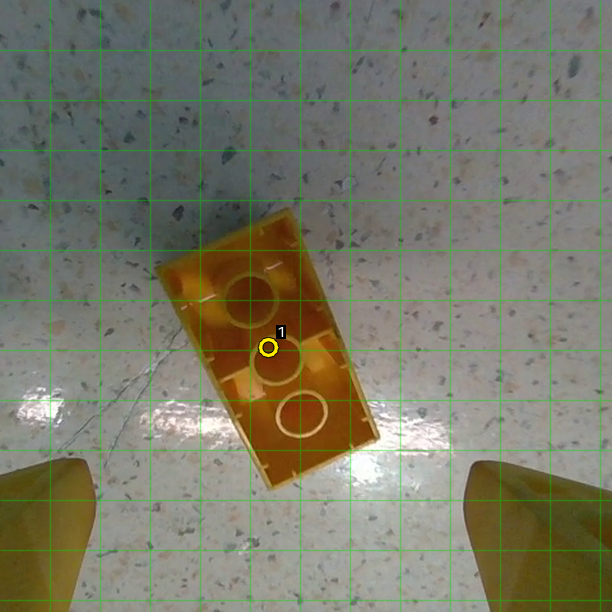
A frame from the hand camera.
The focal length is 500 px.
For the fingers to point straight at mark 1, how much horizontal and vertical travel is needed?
0.2 centimeters left, then 1.0 centimeters up
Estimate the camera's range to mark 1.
11.9 centimeters
